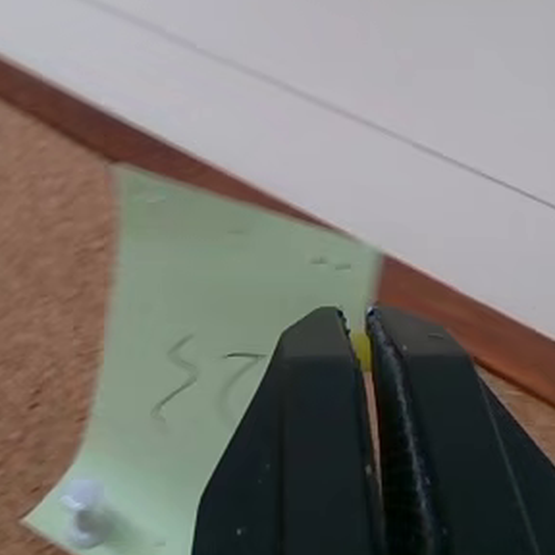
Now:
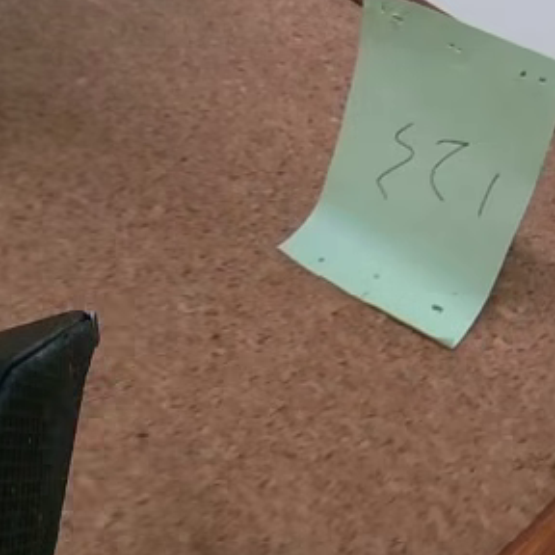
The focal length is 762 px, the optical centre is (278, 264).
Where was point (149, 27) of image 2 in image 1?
out of view
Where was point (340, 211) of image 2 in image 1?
[108, 456]
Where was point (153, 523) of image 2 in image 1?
out of view
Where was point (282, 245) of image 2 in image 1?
[30, 516]
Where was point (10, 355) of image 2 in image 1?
on the gripper
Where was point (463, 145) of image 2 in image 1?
[256, 359]
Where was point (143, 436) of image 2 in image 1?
out of view
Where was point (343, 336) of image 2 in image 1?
out of view
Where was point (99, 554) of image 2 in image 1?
out of view
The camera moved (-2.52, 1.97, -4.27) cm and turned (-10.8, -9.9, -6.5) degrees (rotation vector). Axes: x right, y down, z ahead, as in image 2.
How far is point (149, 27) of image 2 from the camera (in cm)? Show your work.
Same point in image 1: out of view, so can't triangulate
Depth by eye ≈ 25.2 cm
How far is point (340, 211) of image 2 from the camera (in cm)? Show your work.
Same point in image 1: (108, 456)
Lens distortion: small
Corrected for the turn = (108, 456) rotated by (10.8, 9.9, 6.5) degrees = (234, 294)
Shift in x = 234 - 340 = -106 px
Pixels from centre = 234 - 278 = -44 px
Depth = (focal length * move right - pixels from centre * move ahead) / shift = (762 * (-2.52) - (-44) * (-4.27)) / (-106) = (-1920.24 - 187.88) / (-106) = -2108.12 / (-106) = 19.9 cm
